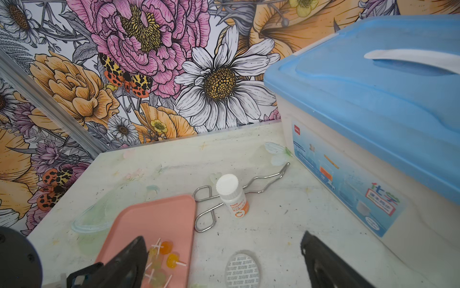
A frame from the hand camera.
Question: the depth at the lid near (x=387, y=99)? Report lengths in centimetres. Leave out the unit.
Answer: 16.5

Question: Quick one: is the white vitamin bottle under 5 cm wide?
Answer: Yes

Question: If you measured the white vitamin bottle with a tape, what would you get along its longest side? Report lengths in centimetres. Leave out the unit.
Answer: 8.6

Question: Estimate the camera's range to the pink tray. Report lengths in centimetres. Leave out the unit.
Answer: 37.2

